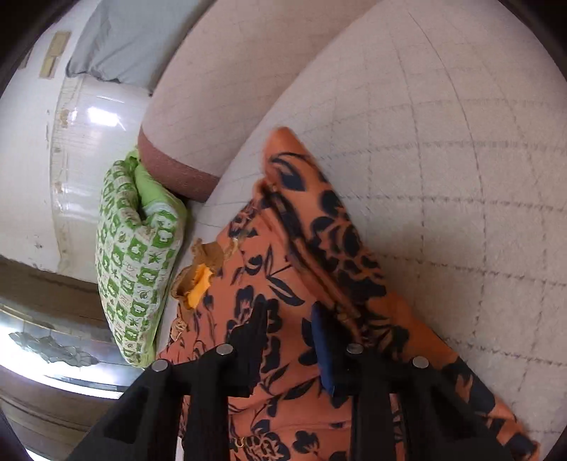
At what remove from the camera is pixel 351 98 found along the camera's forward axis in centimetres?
14.1

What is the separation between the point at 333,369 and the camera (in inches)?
2.76

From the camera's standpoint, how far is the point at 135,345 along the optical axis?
40.6 centimetres

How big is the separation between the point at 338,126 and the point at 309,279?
12.1 centimetres

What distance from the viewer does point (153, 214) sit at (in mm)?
335

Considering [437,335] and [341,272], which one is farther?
[341,272]

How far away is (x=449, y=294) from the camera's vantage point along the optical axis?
0.244 feet

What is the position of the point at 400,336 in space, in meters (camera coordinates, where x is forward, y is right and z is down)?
(0.078, 0.048, 0.037)

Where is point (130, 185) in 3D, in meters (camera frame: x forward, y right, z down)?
(0.380, -0.353, -0.143)

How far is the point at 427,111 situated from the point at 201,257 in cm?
26.7

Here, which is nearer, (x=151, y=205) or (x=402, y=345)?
(x=402, y=345)

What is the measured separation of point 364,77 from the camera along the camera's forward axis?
0.437ft

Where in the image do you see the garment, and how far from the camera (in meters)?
(283, 277), 0.139 meters

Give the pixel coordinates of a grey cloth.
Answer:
[116,39]

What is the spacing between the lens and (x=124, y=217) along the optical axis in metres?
0.312

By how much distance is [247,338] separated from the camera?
0.088 m

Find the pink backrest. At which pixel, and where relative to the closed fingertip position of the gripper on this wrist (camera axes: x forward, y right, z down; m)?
[230,81], offset (0.123, -0.088, -0.294)

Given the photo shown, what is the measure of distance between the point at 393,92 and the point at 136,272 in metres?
0.447

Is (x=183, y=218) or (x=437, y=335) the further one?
(x=183, y=218)

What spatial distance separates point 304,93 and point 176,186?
30.5 cm
